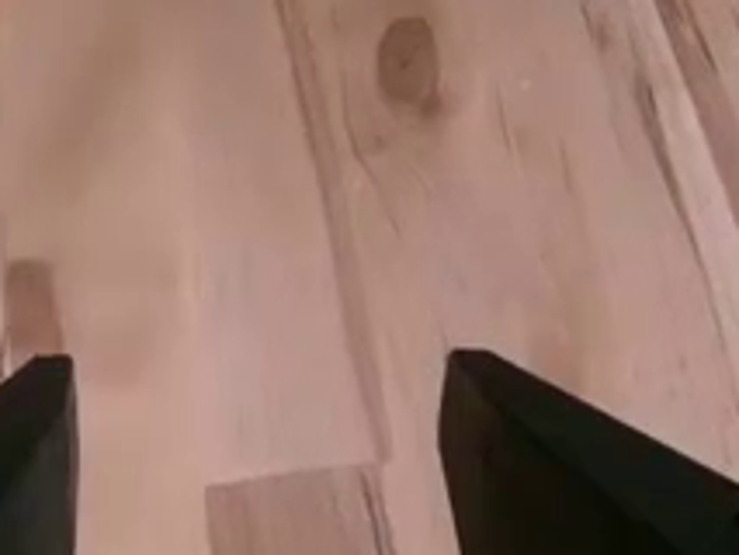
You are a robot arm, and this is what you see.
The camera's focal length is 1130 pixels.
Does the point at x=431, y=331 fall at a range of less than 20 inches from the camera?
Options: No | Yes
Yes
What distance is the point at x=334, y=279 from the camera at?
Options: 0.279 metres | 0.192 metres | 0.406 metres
0.279 metres
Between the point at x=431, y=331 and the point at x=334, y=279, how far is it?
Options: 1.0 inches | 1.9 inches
1.0 inches
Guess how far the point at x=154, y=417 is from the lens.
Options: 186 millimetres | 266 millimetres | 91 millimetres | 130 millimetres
266 millimetres
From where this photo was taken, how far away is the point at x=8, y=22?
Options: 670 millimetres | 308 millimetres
308 millimetres
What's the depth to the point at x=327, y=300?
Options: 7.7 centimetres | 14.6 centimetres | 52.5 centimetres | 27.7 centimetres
27.7 centimetres
